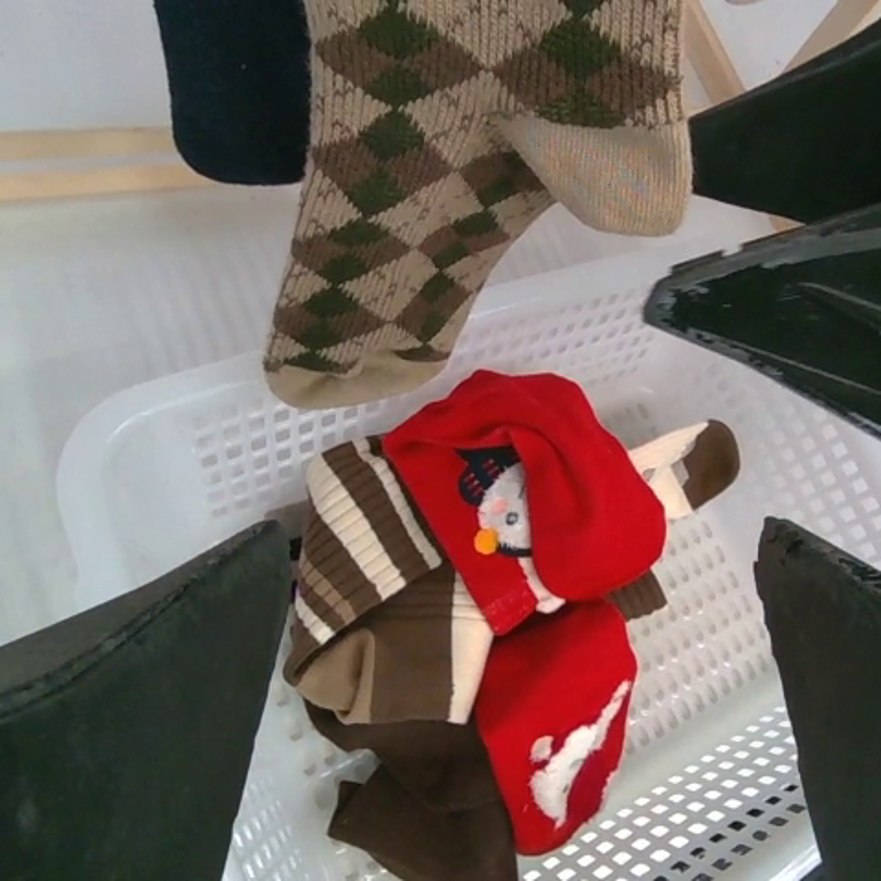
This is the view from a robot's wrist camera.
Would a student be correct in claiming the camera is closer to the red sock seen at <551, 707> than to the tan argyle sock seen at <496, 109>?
no
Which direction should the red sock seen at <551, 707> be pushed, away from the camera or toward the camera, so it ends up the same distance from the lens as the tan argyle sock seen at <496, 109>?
toward the camera
